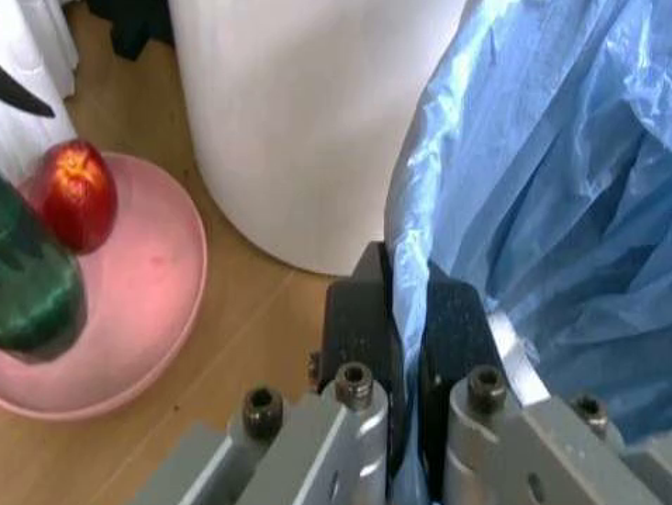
> depth from camera for the spot at (x=234, y=355)
About 17.9 in from the camera.
> Checking: how far is the spot at (x=103, y=232) from the spot at (x=123, y=187)?
Estimated: 1.9 in.
> Tell me the distance between the spot at (x=373, y=138) and the spot at (x=217, y=221).
8.7 in
> Looking at this photo, what's the depth of the spot at (x=224, y=18)?
That's 13.5 in.
> What is the distance between the camera and the spot at (x=123, y=187)?
Depth: 19.1 in.
> Quick sanity check: the spot at (x=373, y=138) more than 9 in out from the camera? Reply YES or NO.
YES
